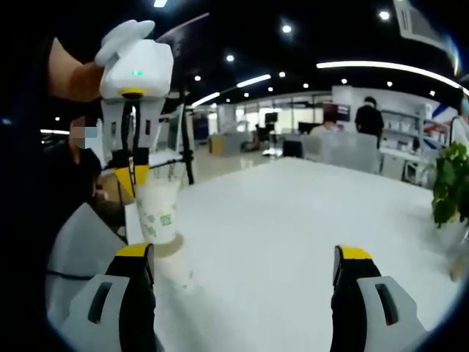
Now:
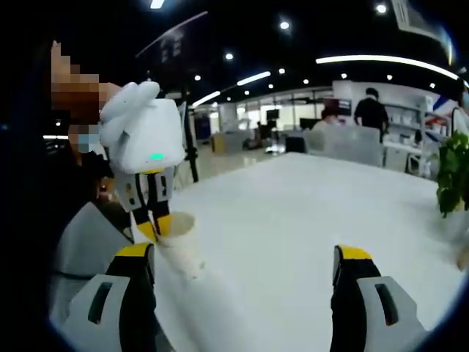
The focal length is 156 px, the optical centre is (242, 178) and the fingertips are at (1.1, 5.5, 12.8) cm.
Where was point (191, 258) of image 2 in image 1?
[181, 266]
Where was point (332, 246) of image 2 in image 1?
[332, 247]
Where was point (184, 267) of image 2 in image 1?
[173, 276]
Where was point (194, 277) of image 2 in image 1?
[184, 286]
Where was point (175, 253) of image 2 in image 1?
[164, 262]
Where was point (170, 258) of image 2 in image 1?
[159, 266]
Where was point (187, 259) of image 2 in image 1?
[177, 269]
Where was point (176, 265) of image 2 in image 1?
[166, 274]
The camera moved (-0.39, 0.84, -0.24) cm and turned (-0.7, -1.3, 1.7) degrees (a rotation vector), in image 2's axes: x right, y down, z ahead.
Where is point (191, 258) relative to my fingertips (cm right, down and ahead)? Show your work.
In image 1: (181, 266)
Lens distortion: too large to triangulate
Estimated depth ≈ 21.1 cm
Right of the camera ≈ -8.0 cm
Down from the camera ≈ 12.5 cm
From the fingertips = (right, down, depth) - fingertips = (-8.0, 12.5, 21.1) - (1.1, 5.5, 12.8) = (-9.1, 7.0, 8.3) cm
Is that point where the fingertips would close? no
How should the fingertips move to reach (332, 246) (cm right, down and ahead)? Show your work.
In image 1: (332, 247)
Lens distortion: too large to triangulate
Estimated depth ≈ 27.6 cm
Right of the camera ≈ 19.9 cm
Down from the camera ≈ 15.1 cm
From the fingertips = (right, down, depth) - fingertips = (19.9, 15.1, 27.6) - (1.1, 5.5, 12.8) = (18.8, 9.6, 14.8) cm
Is that point where the fingertips would close? no
